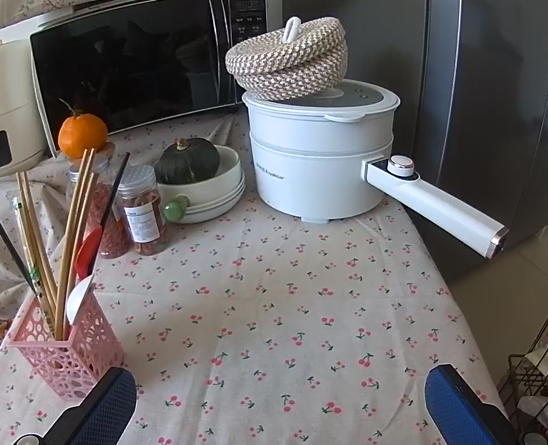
> Give me the range from the camera to the green squash at (191, 164). I need it in inches. Number only.
20.0
> Which is further off, the white electric pot at (319, 161) or the long handle at (437, 206)?
white electric pot
> what is distance of the woven basket at (288, 54) to the camera
I need it in inches. Number only.
15.2
> Which of the holder at (64, 353) or pixel (512, 201) is the shorter distance from the camera?
holder at (64, 353)
> For my depth test, please say which of pixel (507, 181) and pixel (34, 324) is the farther object.
pixel (507, 181)
> Of pixel (259, 321) and pixel (229, 136), which is a longer way from the camera?
pixel (229, 136)
> If I'm looking through this camera, how far away is pixel (27, 387)? I need it in inches. Number only.
11.4
